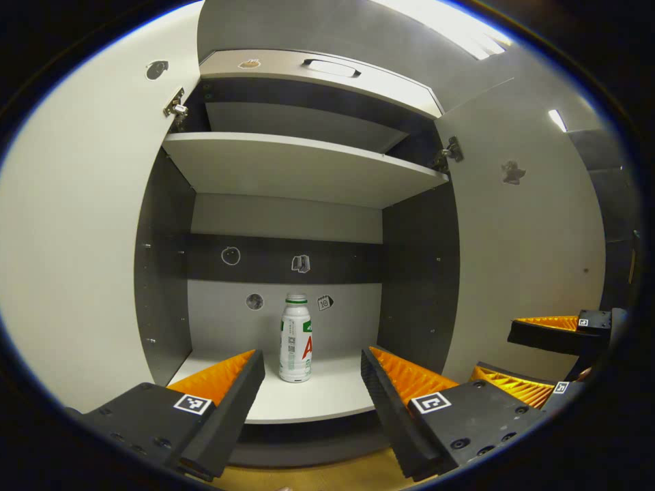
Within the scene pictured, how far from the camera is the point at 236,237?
482 millimetres

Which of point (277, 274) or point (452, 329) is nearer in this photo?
point (452, 329)

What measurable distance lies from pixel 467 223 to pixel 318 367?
0.462 m

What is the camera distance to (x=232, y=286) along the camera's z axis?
0.469 metres

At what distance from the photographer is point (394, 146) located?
1.736 feet

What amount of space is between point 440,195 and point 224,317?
1.887 feet

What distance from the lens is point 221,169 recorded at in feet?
1.139

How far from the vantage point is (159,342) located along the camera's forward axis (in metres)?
0.248

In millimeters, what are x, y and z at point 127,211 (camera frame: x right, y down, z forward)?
(-209, -42, 155)

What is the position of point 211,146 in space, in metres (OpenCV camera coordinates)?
(-0.173, -0.172, 0.266)

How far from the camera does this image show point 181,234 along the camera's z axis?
38.5cm

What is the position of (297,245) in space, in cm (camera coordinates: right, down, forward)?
(-7.2, -0.1, 52.6)

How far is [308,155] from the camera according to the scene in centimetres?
31.8

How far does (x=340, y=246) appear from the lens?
0.560 m

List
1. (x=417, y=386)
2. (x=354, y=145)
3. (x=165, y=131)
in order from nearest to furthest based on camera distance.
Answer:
1. (x=417, y=386)
2. (x=165, y=131)
3. (x=354, y=145)

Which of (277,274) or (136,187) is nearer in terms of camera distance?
(136,187)

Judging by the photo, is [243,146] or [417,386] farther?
[243,146]

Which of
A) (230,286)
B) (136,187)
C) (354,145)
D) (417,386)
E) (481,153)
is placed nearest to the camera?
(417,386)

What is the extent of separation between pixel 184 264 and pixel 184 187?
7.80 inches

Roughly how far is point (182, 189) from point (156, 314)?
0.925ft

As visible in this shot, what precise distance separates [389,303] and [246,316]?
370mm

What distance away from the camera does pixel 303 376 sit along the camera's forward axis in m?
0.352

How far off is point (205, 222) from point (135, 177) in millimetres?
315
